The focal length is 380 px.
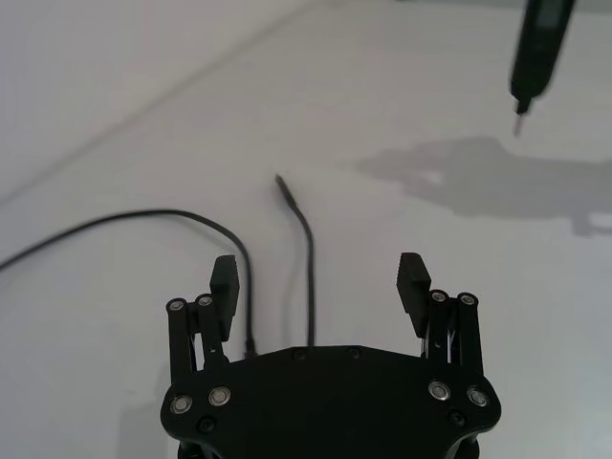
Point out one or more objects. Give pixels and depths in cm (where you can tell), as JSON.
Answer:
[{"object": "plug", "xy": [286, 190], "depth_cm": 32.7}, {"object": "data cable", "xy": [308, 249]}]

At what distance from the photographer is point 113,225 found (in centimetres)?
31.7

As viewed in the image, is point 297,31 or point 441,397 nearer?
point 441,397

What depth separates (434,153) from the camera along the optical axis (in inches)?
13.19

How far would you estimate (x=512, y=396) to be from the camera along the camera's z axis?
195 mm

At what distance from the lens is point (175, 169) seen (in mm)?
364

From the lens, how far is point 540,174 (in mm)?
298

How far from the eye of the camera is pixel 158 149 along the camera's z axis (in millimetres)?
388

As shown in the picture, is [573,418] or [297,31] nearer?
[573,418]

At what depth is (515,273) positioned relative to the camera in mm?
243

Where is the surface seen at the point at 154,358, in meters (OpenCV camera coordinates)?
(-0.094, 0.079, 0.234)

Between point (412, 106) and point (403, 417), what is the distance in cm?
35.9

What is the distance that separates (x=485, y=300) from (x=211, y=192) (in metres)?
0.236

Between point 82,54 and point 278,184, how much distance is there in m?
0.245

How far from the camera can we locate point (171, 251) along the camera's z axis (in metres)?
0.296

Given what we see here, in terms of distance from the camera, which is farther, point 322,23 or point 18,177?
point 322,23

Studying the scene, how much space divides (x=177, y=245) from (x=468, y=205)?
229 millimetres

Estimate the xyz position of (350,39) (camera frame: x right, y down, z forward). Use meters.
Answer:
(0.064, -0.269, 0.526)
